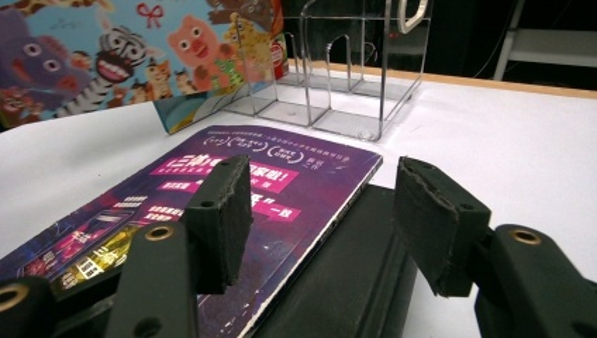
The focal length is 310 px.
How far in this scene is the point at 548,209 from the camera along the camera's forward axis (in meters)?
0.215

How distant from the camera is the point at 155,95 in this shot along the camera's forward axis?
0.324 meters

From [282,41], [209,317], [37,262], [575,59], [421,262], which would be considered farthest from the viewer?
[575,59]

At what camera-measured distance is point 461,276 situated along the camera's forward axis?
0.076 metres

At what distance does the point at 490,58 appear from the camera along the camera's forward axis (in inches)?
65.50

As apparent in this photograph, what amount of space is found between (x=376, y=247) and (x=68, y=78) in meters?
0.298

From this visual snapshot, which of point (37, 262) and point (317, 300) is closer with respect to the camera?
point (317, 300)

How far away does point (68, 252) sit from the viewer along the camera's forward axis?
18.0 centimetres

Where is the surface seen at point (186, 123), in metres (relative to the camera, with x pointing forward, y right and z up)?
(0.375, -0.136, 0.056)

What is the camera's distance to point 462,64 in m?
1.508

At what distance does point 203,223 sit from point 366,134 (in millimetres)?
266

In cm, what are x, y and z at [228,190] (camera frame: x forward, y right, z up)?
(8.3, -1.9, -0.6)

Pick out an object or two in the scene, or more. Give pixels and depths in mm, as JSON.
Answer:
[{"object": "black notebook", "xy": [352, 275], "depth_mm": 149}, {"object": "purple magazine", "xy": [289, 238], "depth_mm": 161}]

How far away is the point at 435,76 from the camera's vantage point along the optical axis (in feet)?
1.472

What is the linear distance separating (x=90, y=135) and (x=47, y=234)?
0.746ft

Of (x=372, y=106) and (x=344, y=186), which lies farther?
(x=372, y=106)

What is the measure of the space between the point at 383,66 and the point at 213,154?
0.523 feet

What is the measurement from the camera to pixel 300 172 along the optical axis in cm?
20.5
